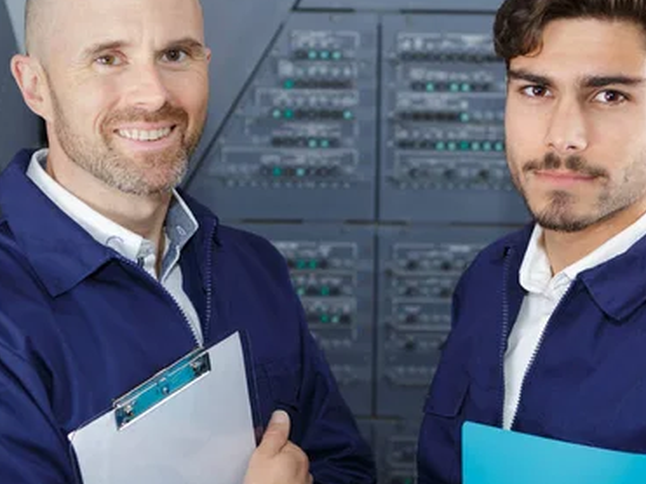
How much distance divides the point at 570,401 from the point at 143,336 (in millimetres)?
565

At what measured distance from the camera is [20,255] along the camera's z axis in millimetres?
1286

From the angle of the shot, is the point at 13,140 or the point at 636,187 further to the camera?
the point at 13,140

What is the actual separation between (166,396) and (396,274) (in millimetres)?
1175

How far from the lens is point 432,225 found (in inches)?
91.6

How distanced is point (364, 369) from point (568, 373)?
1.16 metres

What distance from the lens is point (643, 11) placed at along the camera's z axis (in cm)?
128

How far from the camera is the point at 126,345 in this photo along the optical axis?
1273mm

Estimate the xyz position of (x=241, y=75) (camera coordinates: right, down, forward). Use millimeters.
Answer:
(-187, -382, 2249)

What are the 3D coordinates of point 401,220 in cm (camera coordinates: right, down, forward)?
(19, -5, 233)

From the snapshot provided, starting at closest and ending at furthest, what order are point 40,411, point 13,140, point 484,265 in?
point 40,411 < point 484,265 < point 13,140

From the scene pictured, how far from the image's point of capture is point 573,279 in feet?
4.27

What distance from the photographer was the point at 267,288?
1537mm

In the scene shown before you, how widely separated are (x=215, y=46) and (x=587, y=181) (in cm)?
118

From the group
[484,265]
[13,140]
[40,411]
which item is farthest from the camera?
[13,140]

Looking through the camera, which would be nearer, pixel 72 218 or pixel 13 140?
pixel 72 218

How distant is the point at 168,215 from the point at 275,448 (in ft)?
1.31

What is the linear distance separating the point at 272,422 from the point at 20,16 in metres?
1.22

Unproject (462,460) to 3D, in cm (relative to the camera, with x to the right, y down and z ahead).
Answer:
(20, 31, 137)

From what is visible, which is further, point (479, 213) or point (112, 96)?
point (479, 213)

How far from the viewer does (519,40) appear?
4.38 feet

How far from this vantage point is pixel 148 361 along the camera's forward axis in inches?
50.7

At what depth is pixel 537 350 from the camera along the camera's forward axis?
1.31 m
